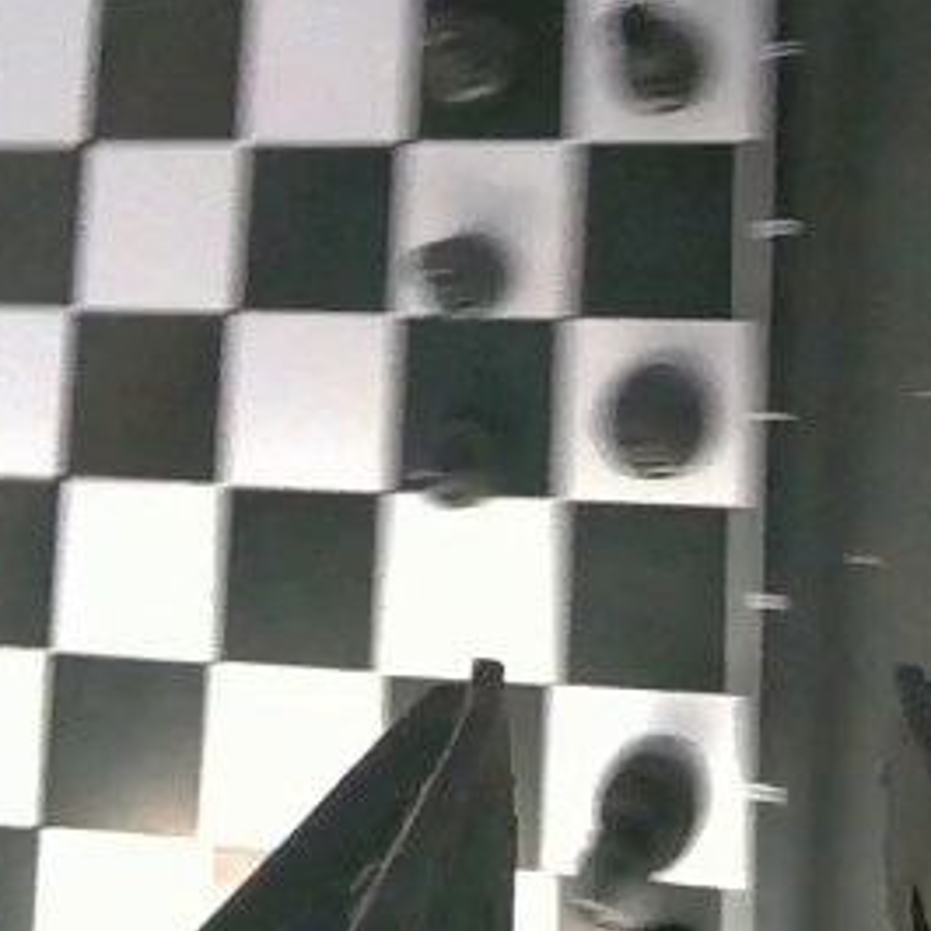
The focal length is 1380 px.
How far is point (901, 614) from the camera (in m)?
0.24
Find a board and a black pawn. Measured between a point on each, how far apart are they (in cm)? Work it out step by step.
Board: at (82, 575), depth ≈ 25.0 cm
Black pawn: at (656, 50), depth ≈ 23.7 cm
Offset across the image ≈ 14.1 cm
Depth offset = 25.0 - 23.7 = 1.3 cm
Straight-line distance = sqrt(offset across the image^2 + depth offset^2) = sqrt(14.1^2 + 1.3^2) = 14.2 cm
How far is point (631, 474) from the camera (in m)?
0.23
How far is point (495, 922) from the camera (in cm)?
9.6
